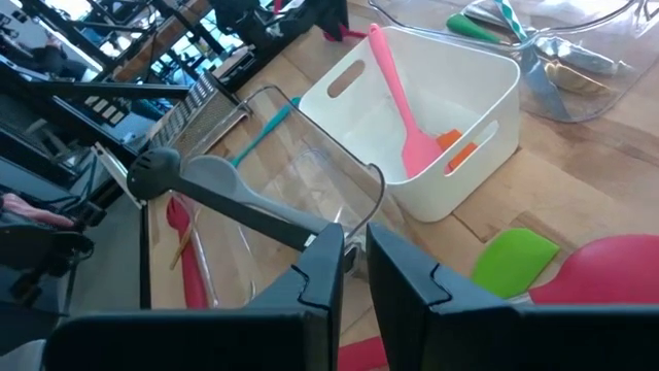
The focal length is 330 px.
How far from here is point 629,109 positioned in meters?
0.27

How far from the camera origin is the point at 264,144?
526 millimetres

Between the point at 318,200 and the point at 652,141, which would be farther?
the point at 318,200

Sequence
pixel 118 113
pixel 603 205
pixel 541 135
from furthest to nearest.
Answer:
pixel 118 113
pixel 541 135
pixel 603 205

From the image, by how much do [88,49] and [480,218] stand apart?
6.597 ft

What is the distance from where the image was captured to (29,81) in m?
0.54

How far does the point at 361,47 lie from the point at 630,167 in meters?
0.27

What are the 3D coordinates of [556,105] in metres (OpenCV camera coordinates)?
(0.208, -0.070, 0.302)

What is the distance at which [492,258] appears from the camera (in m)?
0.26

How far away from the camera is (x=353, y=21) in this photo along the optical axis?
1.965 feet

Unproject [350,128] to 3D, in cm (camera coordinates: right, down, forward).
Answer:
(2.9, -6.8, 42.8)

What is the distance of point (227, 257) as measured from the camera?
1.393 feet

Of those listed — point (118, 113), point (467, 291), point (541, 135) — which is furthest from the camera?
point (118, 113)

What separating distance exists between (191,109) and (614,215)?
0.59 meters

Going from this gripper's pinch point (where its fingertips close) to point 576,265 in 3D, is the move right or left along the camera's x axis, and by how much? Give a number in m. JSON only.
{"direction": "right", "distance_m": 0.142}

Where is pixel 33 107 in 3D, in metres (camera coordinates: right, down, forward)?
(-0.499, -0.126, 0.561)

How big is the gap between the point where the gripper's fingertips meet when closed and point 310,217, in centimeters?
21.9

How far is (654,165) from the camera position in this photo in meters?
0.24

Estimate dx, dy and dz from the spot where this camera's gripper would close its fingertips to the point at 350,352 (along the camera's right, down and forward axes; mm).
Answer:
(8, 121, 163)

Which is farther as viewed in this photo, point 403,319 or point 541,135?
point 541,135

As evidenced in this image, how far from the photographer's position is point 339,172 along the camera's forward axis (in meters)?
0.40

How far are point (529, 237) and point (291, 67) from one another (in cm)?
50.3

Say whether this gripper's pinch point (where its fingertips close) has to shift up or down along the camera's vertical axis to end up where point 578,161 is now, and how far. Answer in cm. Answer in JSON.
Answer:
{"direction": "up", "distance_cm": 3.5}

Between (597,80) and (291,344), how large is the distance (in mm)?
372

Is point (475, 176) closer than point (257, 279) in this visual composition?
Yes

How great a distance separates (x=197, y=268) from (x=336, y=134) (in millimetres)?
252

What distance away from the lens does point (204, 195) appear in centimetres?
36.4
